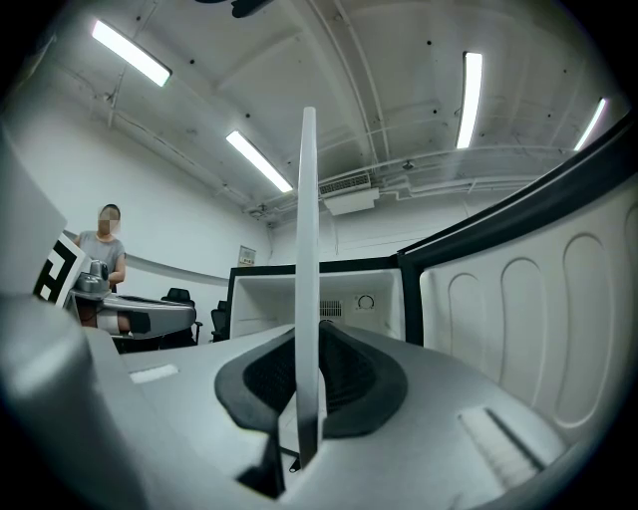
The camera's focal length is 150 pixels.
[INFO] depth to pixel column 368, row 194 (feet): 7.9
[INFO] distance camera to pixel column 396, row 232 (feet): 8.4
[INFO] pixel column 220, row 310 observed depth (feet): 6.0
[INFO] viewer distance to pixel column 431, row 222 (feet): 7.6
